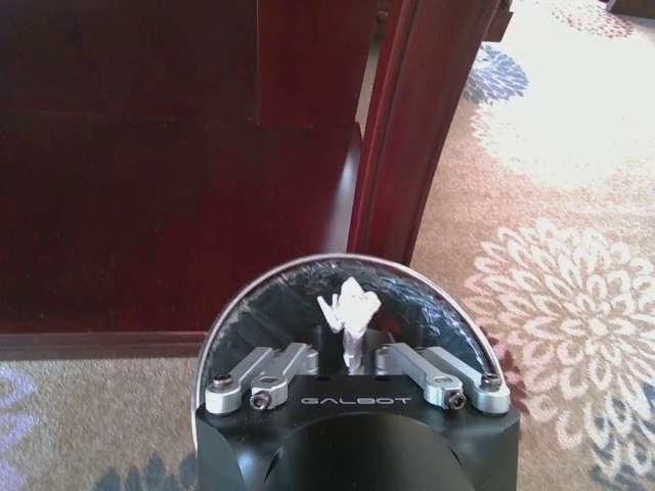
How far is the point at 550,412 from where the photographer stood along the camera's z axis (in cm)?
56.0

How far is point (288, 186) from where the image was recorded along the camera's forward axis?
66.7 centimetres

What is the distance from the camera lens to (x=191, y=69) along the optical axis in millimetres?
672

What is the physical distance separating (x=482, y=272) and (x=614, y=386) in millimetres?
250

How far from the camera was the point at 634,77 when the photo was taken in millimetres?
1233

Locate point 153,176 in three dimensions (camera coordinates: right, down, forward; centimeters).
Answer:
(-27.7, -11.7, 64.6)

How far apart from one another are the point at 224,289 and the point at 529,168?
0.73 meters

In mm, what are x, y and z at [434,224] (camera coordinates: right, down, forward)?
(207, -45, 756)

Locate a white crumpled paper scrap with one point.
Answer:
[348,309]

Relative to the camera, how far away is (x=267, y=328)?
0.35 meters

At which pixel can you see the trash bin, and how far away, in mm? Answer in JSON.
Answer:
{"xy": [256, 307], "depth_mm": 331}

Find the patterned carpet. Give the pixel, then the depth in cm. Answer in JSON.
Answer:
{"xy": [572, 307], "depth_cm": 67.4}

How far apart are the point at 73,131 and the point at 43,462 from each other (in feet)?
1.70

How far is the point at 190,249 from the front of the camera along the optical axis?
56.8 cm

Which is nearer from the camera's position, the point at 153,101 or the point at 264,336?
the point at 264,336

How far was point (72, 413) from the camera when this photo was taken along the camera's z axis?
0.49m

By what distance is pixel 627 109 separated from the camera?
1105mm

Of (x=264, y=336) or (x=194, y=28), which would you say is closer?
(x=264, y=336)

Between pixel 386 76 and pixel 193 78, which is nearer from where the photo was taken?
pixel 386 76

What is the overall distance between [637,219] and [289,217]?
735 mm
